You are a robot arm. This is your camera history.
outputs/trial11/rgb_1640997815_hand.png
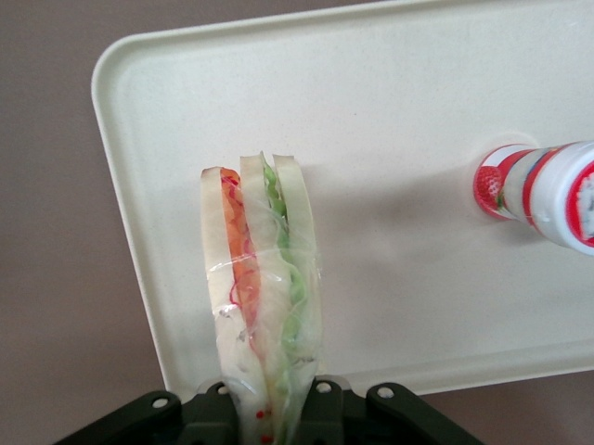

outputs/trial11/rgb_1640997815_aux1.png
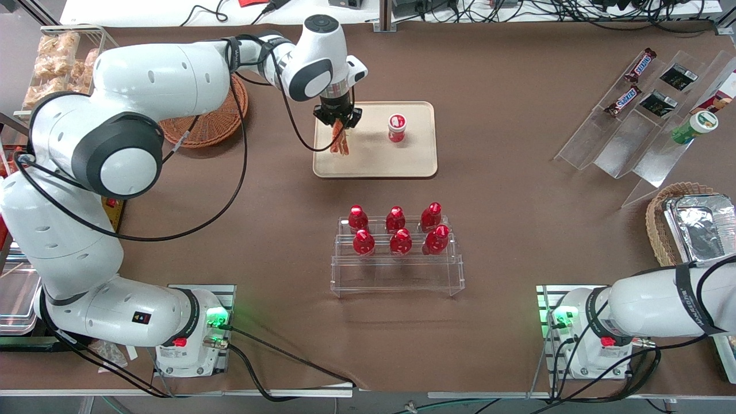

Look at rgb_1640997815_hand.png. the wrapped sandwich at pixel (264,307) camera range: 11.5 centimetres.
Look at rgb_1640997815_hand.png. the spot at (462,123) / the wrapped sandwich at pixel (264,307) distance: 19.2 centimetres.
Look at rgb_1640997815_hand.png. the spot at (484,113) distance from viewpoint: 23.3 centimetres.
